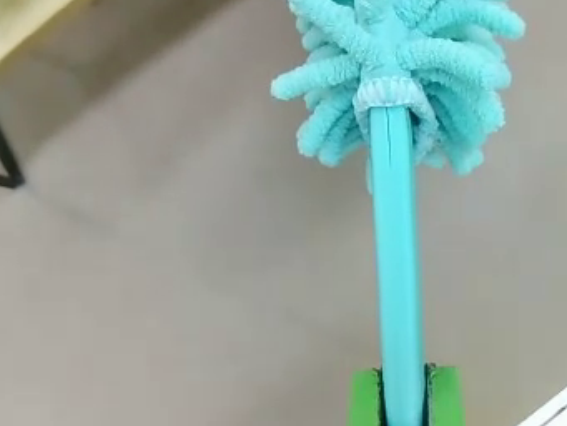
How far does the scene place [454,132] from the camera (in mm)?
140

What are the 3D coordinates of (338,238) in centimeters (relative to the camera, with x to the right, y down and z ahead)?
(4.1, 1.9, 45.5)

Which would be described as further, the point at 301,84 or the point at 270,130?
the point at 270,130

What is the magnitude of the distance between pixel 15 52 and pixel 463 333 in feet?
1.21

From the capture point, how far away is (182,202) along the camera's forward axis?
46.7 centimetres

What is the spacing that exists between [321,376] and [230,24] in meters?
0.29

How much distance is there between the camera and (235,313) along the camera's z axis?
1.501 feet

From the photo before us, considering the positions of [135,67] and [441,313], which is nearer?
[441,313]

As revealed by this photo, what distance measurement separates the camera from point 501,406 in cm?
43.6

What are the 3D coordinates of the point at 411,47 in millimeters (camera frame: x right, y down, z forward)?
(27, -36, 125)

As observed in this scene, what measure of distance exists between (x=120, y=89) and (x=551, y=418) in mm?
529

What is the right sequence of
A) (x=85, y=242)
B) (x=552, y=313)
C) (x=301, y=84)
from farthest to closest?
(x=85, y=242) > (x=552, y=313) > (x=301, y=84)

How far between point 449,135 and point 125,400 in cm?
39.8

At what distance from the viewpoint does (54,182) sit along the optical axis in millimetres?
478

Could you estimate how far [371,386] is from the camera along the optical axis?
0.13m

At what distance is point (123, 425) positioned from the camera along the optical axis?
1.505ft

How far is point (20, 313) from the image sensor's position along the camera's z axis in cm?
47.2

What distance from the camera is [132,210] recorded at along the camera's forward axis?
47.0 centimetres

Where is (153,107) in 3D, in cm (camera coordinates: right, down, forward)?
(-10.5, -8.4, 47.5)

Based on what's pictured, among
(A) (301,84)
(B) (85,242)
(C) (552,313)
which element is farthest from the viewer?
(B) (85,242)

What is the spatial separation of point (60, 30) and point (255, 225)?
0.797ft

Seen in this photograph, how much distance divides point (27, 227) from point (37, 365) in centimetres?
11.4
